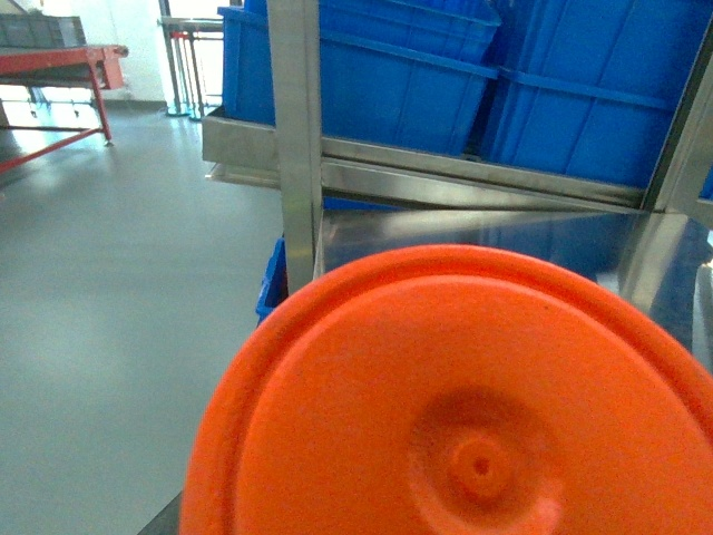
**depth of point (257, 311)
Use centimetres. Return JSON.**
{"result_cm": 97.5}

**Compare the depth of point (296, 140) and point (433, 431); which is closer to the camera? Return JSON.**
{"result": "point (433, 431)"}

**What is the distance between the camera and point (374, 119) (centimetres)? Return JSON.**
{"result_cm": 80.3}

